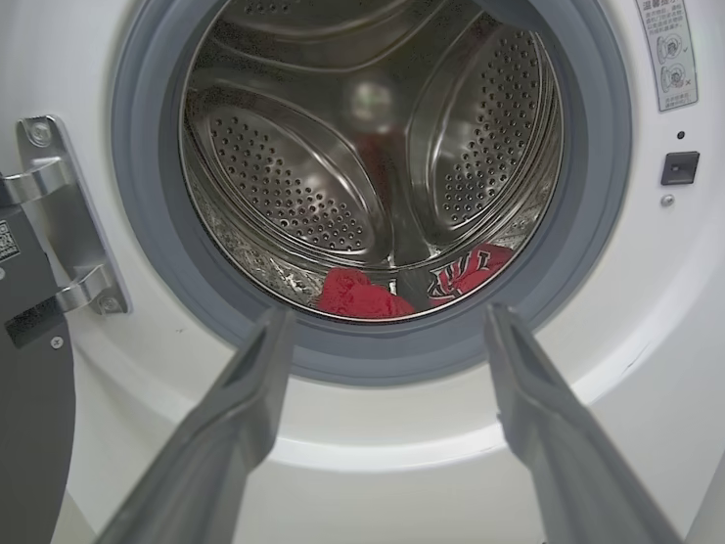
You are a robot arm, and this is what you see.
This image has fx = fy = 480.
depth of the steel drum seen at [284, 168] That's 726 millimeters.
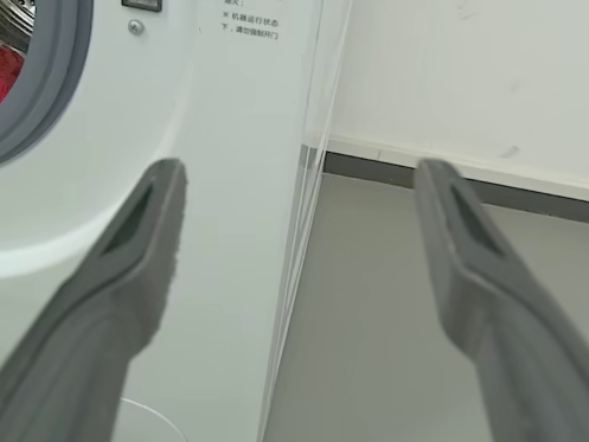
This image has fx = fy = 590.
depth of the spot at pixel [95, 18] That's 320 millimeters.
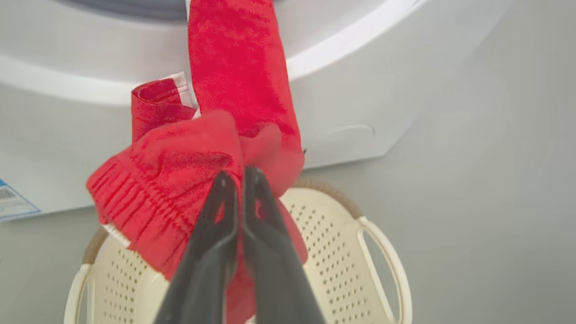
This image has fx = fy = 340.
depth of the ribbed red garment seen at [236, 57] That's 250 millimeters.
